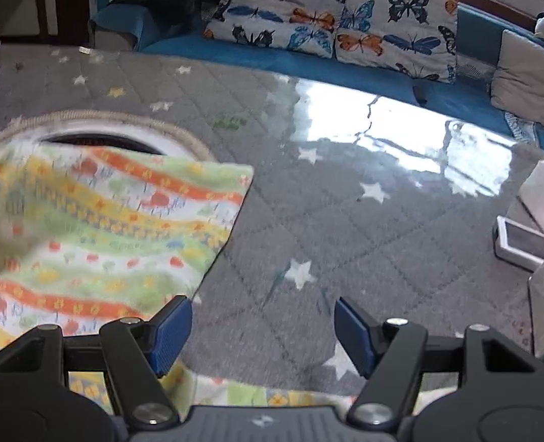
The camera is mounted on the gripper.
distance camera the point at x=493, y=31
In mm, please. Leave out the unit. Answer: 1479
What's the depth of the point at x=51, y=34 in this frame? In mm, please. Leave out the unit. Answer: 2230
Compute the depth of the point at x=132, y=192 in camera coordinates. In mm, please. Leave out the unit. Answer: 286
